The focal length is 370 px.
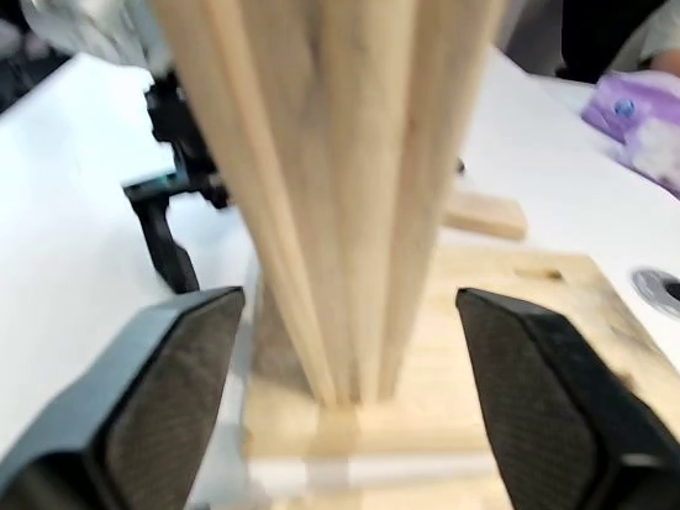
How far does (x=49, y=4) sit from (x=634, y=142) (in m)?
0.557

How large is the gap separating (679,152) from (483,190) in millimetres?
262

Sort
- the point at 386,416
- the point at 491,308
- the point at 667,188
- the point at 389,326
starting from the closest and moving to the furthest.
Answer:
1. the point at 491,308
2. the point at 389,326
3. the point at 386,416
4. the point at 667,188

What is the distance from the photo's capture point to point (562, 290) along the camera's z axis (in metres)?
0.237

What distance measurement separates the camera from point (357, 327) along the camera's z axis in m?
0.120

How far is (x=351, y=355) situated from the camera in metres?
0.134

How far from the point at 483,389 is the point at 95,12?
23.2cm

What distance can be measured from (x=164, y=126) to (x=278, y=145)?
0.518ft

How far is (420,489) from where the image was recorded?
0.146 meters

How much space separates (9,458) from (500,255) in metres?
0.260

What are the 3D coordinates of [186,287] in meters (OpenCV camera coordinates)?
(-0.089, 0.019, 0.217)

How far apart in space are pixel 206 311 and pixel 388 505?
117mm

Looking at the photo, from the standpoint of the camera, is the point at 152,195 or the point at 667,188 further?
the point at 667,188

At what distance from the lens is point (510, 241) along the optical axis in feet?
0.973

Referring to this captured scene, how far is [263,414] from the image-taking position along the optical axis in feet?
0.543

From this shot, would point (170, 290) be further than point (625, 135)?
No

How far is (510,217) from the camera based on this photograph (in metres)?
0.297

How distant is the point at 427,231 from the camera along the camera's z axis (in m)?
0.092

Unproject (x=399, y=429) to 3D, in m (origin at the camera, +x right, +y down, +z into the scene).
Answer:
(0.027, 0.079, 0.165)

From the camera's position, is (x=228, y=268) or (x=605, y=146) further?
(x=605, y=146)

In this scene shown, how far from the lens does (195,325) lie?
0.239ft

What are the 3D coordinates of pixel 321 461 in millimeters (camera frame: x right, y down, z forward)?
(-9, 96, 167)

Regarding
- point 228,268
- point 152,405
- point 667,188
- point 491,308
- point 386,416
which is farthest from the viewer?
point 667,188
